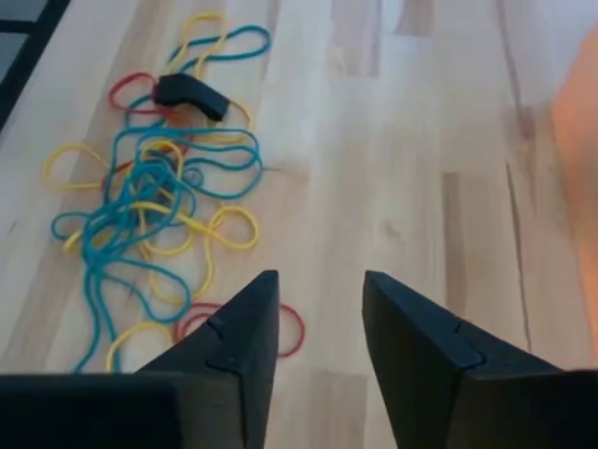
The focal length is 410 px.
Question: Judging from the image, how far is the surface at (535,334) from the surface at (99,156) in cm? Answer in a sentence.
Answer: The distance separating the surface at (535,334) and the surface at (99,156) is roughly 29.8 cm.

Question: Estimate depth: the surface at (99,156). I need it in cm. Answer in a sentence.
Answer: From where the picture was taken, the surface at (99,156) is about 28.1 cm away.

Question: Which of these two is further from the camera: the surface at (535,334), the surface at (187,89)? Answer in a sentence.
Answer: Comparing the surface at (187,89) and the surface at (535,334), the more distant object is the surface at (187,89).

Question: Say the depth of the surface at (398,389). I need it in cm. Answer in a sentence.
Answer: Seen from the camera, the surface at (398,389) lies at a depth of 8.3 cm.

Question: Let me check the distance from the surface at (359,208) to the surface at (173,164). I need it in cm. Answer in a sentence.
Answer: Going straight from the surface at (359,208) to the surface at (173,164) covers 12.6 cm.

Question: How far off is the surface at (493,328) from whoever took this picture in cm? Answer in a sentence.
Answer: From where the picture was taken, the surface at (493,328) is about 23.1 cm away.

